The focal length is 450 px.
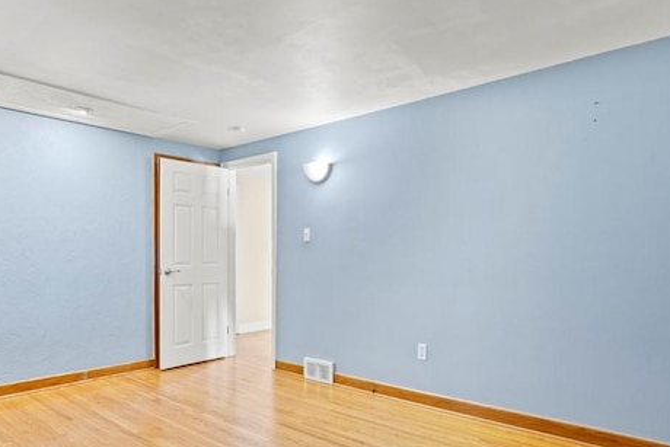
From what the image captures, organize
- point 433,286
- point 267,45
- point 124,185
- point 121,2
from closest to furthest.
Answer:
1. point 121,2
2. point 267,45
3. point 433,286
4. point 124,185

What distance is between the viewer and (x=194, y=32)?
8.31 ft

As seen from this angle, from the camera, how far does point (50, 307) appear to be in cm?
395

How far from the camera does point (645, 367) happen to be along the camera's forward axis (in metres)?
2.48

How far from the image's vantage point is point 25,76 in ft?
10.3

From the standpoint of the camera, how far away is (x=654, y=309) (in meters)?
2.48

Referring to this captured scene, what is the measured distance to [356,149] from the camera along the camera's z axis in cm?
402

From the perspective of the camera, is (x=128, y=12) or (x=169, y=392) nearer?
(x=128, y=12)

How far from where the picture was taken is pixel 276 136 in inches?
187

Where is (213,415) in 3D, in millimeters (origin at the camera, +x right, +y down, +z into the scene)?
(-872, 1384, 3181)

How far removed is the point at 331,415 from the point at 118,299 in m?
2.50

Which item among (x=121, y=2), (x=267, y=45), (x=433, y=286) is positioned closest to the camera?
(x=121, y=2)

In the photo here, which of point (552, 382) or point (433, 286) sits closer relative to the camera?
point (552, 382)

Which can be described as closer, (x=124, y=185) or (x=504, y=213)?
(x=504, y=213)

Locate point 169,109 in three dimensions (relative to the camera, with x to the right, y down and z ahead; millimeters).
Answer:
(-1372, -934, 3884)

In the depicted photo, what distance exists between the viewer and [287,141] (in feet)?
15.3

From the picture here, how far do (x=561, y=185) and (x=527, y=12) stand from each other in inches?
42.7

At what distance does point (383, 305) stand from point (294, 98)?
5.87ft

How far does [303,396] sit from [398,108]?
2.46m

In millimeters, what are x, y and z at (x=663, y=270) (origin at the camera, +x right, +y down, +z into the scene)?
(1817, 261, 2469)

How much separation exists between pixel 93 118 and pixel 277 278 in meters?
2.20

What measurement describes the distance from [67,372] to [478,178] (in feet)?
12.7

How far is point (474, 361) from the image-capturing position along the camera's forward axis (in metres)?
3.16
